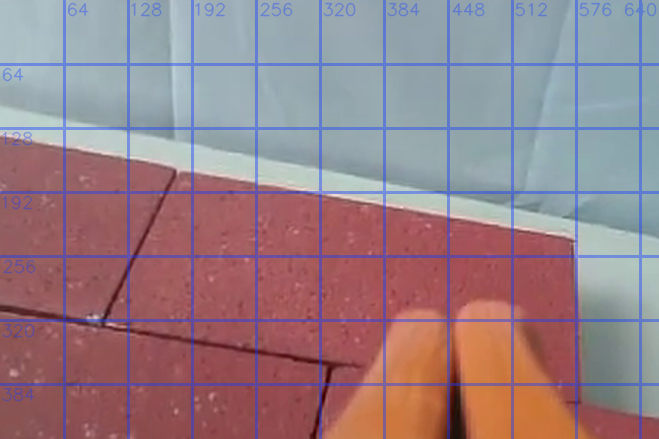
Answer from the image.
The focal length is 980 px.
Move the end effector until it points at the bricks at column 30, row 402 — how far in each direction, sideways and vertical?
18.8cm left, then 19.7cm down

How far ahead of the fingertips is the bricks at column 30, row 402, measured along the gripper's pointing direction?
about 26.7cm

